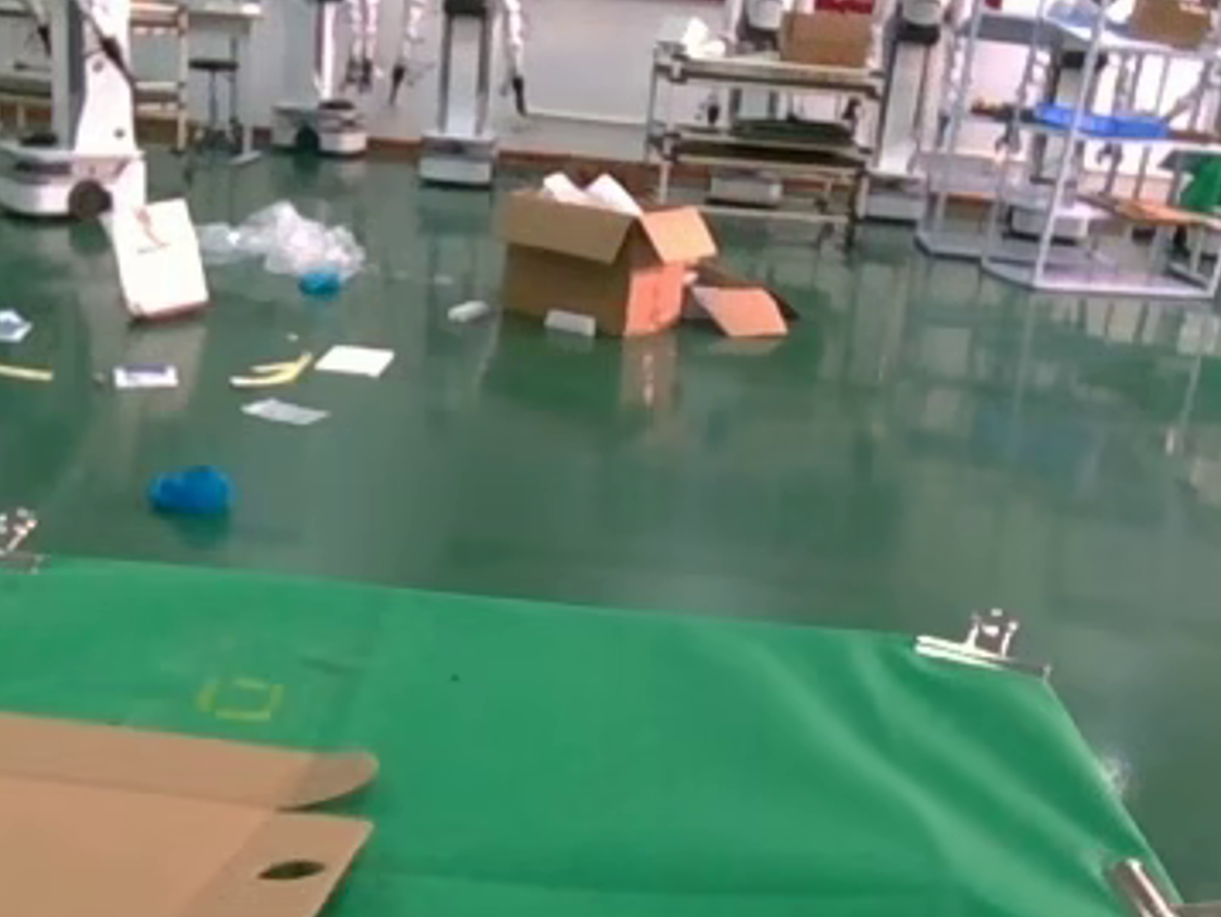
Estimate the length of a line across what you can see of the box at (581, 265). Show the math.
Physical size ≈ 58.3 cm
Endpoints: (507, 257), (684, 276)
Size in the image = √((684 - 507)² + (276 - 257)²) = 178 px
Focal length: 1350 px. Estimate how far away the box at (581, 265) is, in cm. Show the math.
Depth = focal length × physical size / size in the image = 1350 × 58.3 / 178 = 442.2 cm
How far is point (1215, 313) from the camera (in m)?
5.458
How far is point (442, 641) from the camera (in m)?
0.746
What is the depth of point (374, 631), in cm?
74.7
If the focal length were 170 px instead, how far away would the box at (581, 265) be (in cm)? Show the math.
Depth = focal length × physical size / size in the image = 170 × 58.3 / 178 = 55.7 cm
